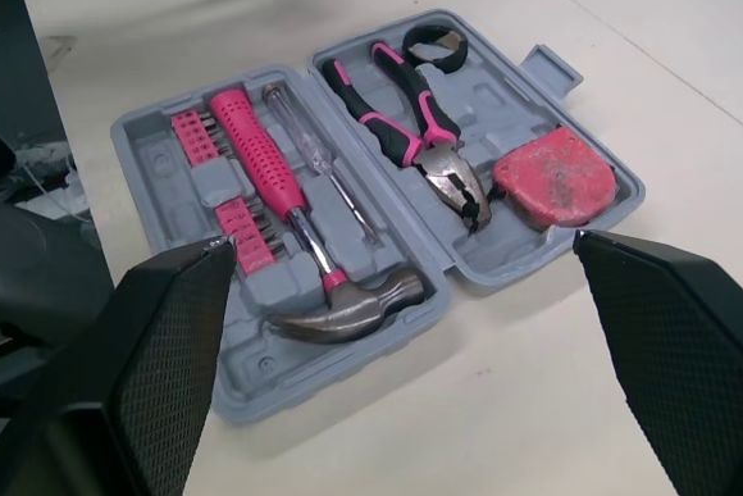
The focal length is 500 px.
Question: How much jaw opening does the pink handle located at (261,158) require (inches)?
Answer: The real-world width of the pink handle located at (261,158) is close to 0.9 in.

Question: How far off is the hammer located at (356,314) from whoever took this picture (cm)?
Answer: Measured from the camera, the hammer located at (356,314) is 23.4 cm away.

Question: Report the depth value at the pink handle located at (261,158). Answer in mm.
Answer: The pink handle located at (261,158) has a depth from the camera of 286 mm.

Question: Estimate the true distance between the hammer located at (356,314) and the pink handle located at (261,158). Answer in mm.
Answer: Straight-line distance, the hammer located at (356,314) to the pink handle located at (261,158): 108 mm.

